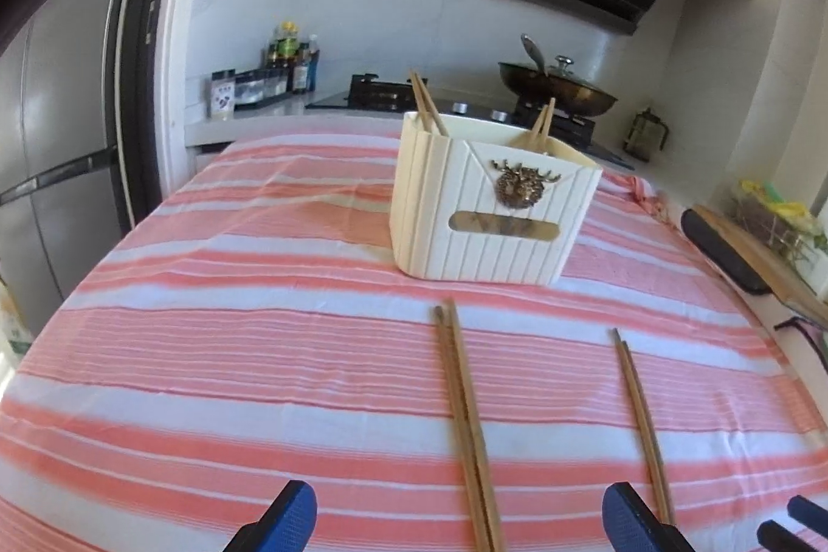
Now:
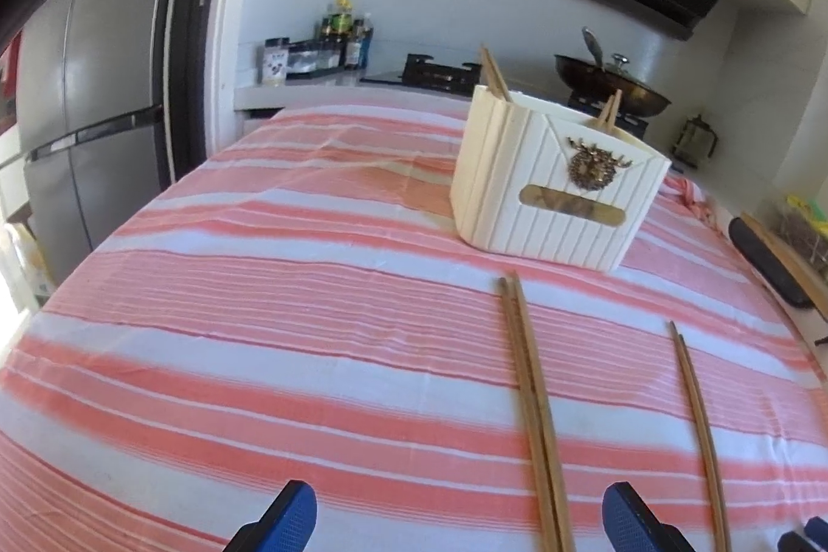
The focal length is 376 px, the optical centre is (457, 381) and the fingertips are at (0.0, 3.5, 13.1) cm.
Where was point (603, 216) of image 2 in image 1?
[537, 232]
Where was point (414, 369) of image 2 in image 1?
[354, 409]
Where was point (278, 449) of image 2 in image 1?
[236, 494]
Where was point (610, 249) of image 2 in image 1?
[547, 263]
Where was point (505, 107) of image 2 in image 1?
[426, 138]
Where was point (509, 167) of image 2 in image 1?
[435, 197]
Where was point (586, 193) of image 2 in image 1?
[516, 212]
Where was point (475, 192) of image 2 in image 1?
[406, 224]
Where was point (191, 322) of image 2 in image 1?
[152, 379]
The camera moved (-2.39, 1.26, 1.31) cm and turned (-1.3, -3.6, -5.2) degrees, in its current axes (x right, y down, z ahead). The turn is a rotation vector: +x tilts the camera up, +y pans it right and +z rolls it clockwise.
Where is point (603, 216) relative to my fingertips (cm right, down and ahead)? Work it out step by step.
Match in image 1: (537, 232)
Lens distortion: too large to triangulate
Depth ≈ 27.0 cm
Right of the camera ≈ 12.0 cm
Down from the camera ≈ -13.5 cm
From the fingertips = (right, down, depth) - fingertips = (12.0, -13.5, 27.0) - (0.0, 3.5, 13.1) = (12.0, -17.0, 13.9) cm
Would closing now pinch that exact spot? no
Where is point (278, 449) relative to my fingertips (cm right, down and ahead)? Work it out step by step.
Match in image 1: (236, 494)
Lens distortion: too large to triangulate
Depth ≈ 15.3 cm
Right of the camera ≈ -8.0 cm
Down from the camera ≈ 3.0 cm
From the fingertips = (right, down, depth) - fingertips = (-8.0, 3.0, 15.3) - (0.0, 3.5, 13.1) = (-8.0, -0.5, 2.2) cm
Would closing now pinch that exact spot? no
